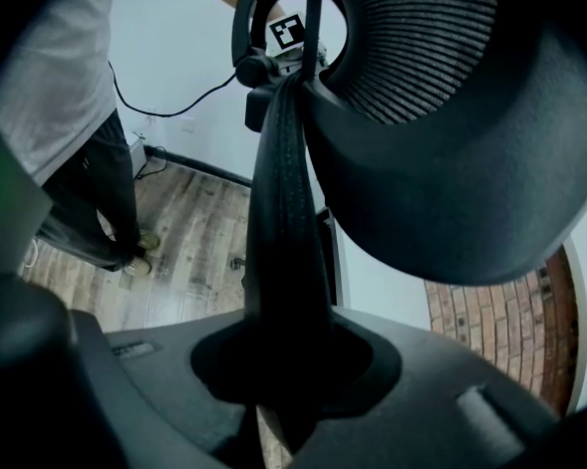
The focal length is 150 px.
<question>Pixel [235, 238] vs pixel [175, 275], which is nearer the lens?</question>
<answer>pixel [175, 275]</answer>
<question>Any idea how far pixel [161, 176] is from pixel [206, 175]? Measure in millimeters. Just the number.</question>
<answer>364</answer>
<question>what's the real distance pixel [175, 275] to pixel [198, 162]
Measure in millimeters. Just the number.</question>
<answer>861</answer>
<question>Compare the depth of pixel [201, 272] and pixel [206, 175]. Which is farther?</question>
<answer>pixel [206, 175]</answer>
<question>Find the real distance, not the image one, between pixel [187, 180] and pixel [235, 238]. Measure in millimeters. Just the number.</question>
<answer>616</answer>
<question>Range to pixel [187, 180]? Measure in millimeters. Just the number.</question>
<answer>1019</answer>
